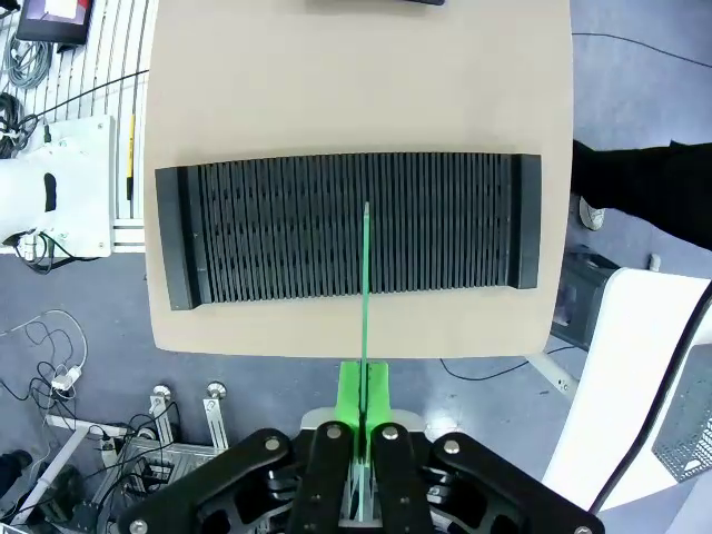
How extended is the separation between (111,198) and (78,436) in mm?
1519

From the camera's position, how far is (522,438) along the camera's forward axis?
1764mm

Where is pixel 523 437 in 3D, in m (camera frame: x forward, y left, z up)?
(1.762, -0.839, -0.800)

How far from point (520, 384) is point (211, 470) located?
1.823 metres

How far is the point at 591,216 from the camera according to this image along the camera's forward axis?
1.408 m

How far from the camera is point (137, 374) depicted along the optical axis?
4.837 ft

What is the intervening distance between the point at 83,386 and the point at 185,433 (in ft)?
1.738

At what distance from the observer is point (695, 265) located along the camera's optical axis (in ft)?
5.193

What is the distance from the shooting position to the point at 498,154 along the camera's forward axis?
482mm

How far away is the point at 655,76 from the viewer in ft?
4.274

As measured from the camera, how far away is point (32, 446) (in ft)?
5.039

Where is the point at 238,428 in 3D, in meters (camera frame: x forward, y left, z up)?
(1.574, 0.504, -0.647)

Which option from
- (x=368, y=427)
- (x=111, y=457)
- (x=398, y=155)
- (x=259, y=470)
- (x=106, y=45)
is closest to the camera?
(x=259, y=470)

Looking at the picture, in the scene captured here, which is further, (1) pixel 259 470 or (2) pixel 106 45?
(2) pixel 106 45

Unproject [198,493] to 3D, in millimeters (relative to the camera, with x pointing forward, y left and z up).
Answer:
(78, 37, -50)

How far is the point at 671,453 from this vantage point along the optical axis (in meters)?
0.694

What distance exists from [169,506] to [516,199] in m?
0.512

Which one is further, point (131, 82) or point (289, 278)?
point (131, 82)

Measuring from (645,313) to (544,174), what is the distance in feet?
1.168

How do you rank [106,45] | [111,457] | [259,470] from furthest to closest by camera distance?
[111,457]
[106,45]
[259,470]

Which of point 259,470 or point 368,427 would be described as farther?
point 368,427

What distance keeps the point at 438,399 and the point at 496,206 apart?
130.8 cm

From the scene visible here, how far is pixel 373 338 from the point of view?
551 millimetres
